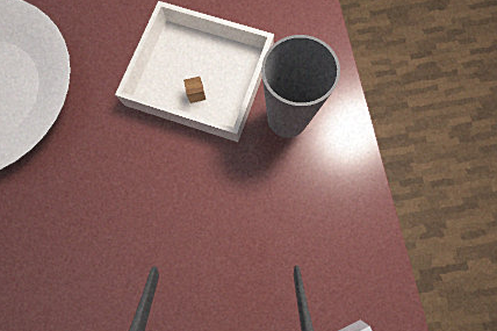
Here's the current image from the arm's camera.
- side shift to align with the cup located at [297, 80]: 71 millimeters to the right
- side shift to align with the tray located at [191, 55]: 66 millimeters to the left
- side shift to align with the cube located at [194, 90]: 55 millimeters to the left
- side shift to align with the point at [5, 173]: 305 millimeters to the left
